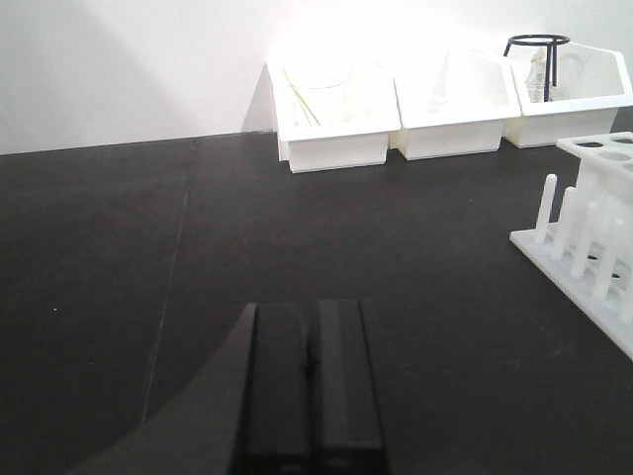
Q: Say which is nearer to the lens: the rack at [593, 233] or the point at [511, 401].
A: point at [511, 401]
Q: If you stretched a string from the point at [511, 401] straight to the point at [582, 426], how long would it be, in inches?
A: 1.5
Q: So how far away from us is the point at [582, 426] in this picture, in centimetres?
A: 28.3
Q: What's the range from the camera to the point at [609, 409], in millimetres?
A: 291
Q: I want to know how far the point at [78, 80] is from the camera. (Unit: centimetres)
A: 76.2
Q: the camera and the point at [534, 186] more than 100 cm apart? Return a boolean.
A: false
